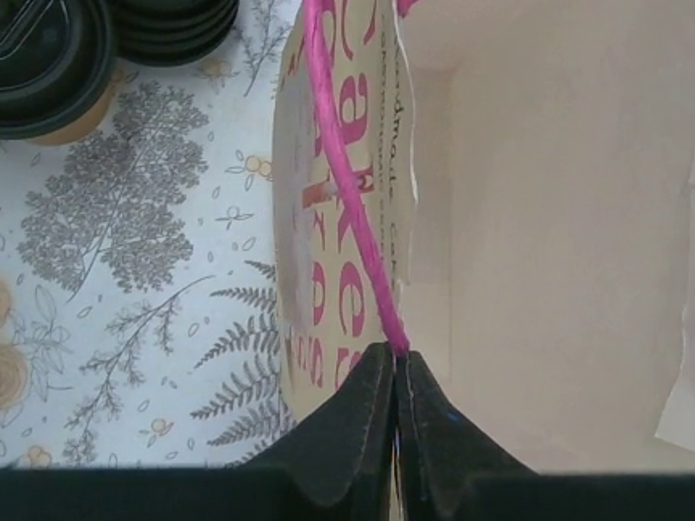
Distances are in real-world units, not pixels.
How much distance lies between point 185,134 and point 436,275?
169 mm

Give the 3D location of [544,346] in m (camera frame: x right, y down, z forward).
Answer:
(0.092, 0.040, 0.285)

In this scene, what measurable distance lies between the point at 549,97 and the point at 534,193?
4.5 cm

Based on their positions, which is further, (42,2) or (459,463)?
(42,2)

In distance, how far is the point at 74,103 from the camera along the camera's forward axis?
0.28 meters

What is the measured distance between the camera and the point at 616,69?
0.25m

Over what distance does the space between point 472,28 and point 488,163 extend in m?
0.07

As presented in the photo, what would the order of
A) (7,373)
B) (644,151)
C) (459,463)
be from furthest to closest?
(7,373) > (644,151) > (459,463)

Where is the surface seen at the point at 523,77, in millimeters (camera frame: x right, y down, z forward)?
(86, -89, 306)

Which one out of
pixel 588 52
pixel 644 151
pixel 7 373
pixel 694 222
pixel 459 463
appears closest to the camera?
pixel 459 463

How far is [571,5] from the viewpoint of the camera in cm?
26.9

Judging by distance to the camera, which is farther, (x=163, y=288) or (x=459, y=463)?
(x=163, y=288)

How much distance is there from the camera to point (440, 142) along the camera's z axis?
1.245 ft

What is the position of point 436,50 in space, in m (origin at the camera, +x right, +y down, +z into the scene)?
(0.049, -0.114, 0.345)

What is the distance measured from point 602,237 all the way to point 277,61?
0.23 metres

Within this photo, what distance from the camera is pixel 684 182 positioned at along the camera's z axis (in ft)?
0.71

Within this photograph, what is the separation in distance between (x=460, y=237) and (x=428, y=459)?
0.29m

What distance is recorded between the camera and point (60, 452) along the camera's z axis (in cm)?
36.1

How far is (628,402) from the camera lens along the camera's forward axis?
0.763ft

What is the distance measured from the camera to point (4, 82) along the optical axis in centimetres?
26.4

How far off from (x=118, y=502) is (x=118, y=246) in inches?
14.07

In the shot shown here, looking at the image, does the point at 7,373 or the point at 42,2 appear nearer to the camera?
the point at 42,2

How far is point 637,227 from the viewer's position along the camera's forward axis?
0.23 m
